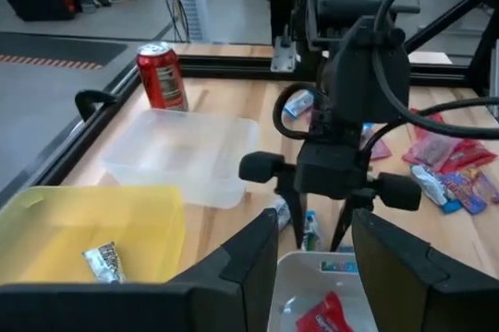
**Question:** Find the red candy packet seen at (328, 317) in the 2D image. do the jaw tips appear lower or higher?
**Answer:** Higher

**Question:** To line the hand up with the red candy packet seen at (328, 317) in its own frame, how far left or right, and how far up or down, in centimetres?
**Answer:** 2.9 centimetres right and 18.6 centimetres down

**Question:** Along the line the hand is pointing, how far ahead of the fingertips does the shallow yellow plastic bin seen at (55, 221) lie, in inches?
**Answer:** About 8.9 inches

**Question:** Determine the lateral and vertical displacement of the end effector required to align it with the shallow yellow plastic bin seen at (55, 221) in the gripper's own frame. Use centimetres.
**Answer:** 30.1 centimetres left and 13.3 centimetres down

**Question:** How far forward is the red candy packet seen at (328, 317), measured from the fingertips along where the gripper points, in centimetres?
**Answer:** About 13.2 centimetres

